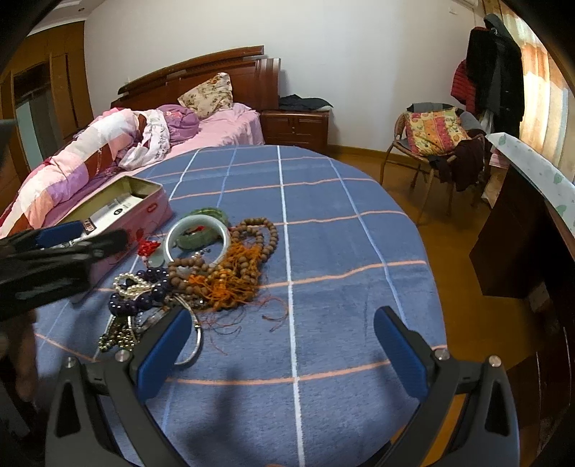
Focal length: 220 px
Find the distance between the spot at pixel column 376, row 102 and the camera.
152.9 cm.
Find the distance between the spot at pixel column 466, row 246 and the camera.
102.3 cm.
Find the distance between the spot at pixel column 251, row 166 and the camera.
37.4 cm.
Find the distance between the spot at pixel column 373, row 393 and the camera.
11.3 cm.
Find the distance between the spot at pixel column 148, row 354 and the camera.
6.4 cm.
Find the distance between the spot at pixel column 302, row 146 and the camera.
160.0 cm.
